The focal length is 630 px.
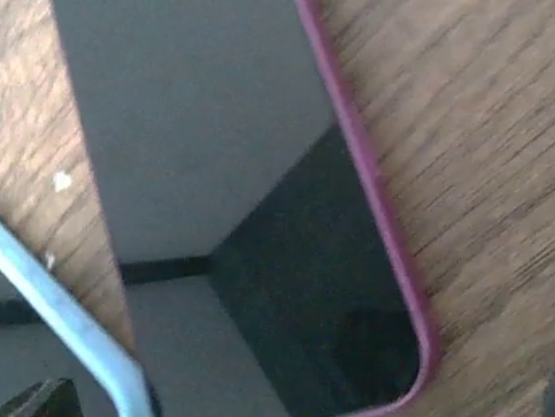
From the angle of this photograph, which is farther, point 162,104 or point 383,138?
point 162,104

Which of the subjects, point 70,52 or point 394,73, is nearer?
point 394,73

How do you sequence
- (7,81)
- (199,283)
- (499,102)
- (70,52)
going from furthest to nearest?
(7,81), (70,52), (199,283), (499,102)

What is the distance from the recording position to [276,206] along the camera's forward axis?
0.441ft

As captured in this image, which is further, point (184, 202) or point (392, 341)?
point (184, 202)

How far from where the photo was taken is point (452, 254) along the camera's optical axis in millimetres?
121

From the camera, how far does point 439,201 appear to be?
0.404 feet

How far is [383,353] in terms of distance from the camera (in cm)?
12.0

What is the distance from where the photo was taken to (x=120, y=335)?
16.7cm

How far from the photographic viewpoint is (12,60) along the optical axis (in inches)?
7.93

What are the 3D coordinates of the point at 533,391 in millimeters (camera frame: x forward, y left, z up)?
(112, -46, -33)

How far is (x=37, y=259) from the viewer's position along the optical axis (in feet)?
0.614

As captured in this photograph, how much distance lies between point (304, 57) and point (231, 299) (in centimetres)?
5.4

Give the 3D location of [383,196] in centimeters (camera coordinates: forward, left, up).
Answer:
(12.6, -2.1, 0.2)

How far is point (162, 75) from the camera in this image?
0.503ft

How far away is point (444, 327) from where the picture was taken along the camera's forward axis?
0.121m

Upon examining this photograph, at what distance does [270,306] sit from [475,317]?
1.65 inches

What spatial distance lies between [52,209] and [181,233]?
0.188 ft

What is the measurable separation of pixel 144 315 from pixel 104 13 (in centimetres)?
7.8

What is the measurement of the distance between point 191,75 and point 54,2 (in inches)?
2.22

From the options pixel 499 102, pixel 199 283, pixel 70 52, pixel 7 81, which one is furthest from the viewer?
pixel 7 81

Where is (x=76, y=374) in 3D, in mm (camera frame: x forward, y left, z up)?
(158, 49, -40)

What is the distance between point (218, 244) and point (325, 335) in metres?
0.032
